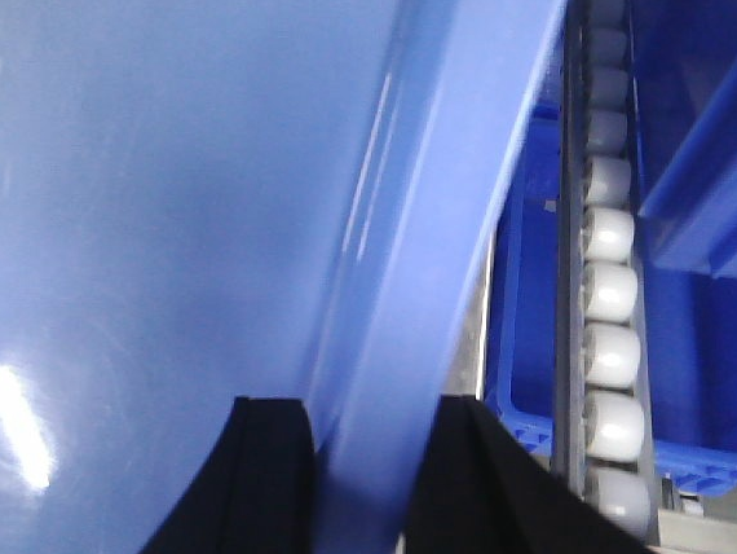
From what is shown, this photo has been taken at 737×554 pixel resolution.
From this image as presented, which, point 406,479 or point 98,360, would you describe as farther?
point 98,360

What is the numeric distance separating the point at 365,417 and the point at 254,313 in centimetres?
8.6

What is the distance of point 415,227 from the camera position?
9.6 cm

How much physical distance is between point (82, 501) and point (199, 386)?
4.4 cm

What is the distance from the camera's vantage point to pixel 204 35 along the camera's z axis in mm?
175

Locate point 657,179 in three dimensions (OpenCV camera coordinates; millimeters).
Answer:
(134, -45, 302)

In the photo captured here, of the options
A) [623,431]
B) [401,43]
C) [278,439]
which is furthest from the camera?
[623,431]

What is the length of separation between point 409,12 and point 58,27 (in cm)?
9.5

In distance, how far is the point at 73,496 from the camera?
0.575 feet

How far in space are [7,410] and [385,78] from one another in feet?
0.44

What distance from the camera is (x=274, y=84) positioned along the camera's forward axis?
0.577 feet

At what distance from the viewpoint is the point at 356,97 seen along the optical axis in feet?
0.56

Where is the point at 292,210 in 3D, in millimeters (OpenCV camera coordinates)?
(-21, -19, 176)

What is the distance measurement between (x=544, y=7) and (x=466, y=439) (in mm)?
62

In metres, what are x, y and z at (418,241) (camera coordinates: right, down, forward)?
(0.007, -0.005, 0.096)

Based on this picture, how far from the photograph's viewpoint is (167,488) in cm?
17.7

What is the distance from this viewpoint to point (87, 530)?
17.6 cm

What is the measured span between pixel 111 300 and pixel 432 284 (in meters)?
0.11

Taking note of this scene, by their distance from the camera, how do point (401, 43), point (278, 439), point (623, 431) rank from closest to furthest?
point (278, 439) < point (401, 43) < point (623, 431)

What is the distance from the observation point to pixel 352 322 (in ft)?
0.35

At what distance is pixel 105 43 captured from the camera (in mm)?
172

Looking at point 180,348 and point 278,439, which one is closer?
point 278,439

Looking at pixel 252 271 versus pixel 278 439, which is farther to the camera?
pixel 252 271
